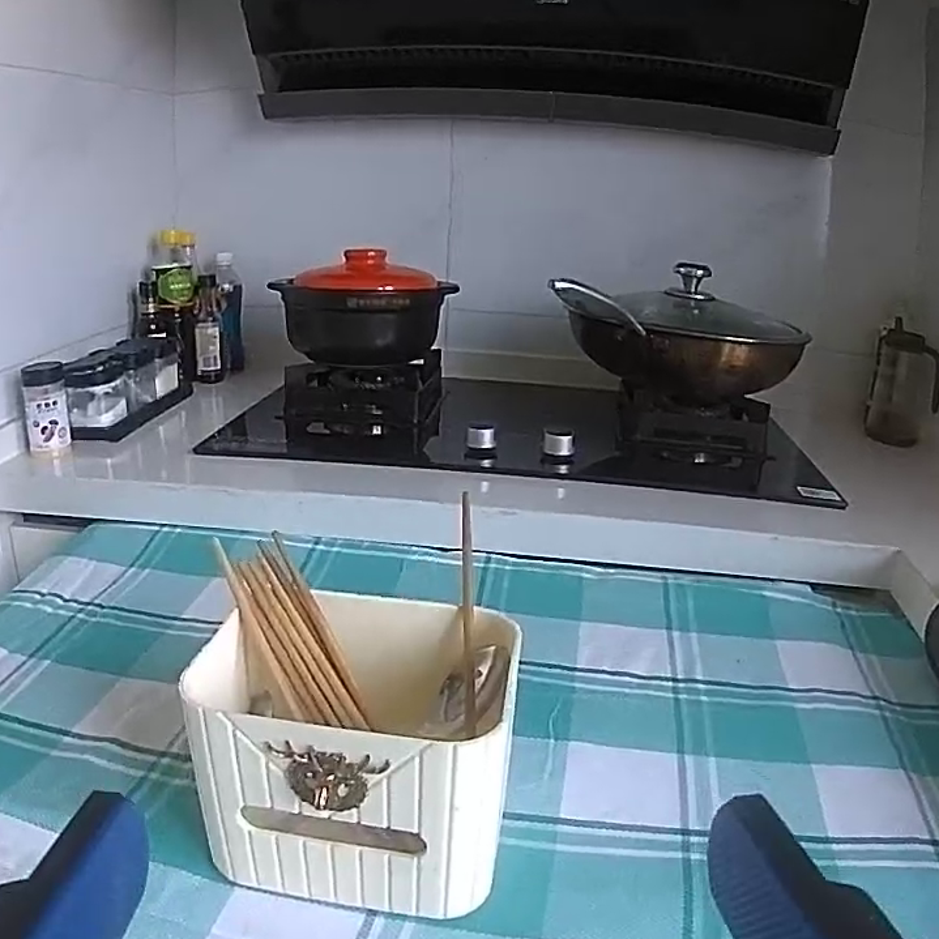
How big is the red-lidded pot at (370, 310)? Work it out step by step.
Physical size ≈ 19.9 cm
Opposite edges: (285, 306), (440, 306)
Size in the image = 440 - 285 = 155 px
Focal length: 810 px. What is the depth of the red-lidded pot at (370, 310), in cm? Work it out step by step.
Depth = focal length * physical size / size in the image = 810 * 19.9 / 155 = 104.0 cm
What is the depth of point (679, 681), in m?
0.61
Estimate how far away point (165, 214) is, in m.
1.22
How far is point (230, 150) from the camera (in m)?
1.19
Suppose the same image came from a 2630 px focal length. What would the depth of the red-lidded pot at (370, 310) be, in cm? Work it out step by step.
Depth = focal length * physical size / size in the image = 2630 * 19.9 / 155 = 337.7 cm
